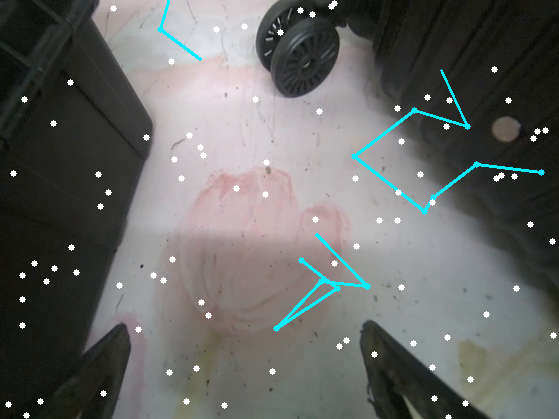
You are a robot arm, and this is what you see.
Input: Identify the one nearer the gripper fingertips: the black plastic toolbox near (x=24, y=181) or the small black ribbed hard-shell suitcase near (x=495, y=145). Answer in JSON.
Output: {"result": "black plastic toolbox"}
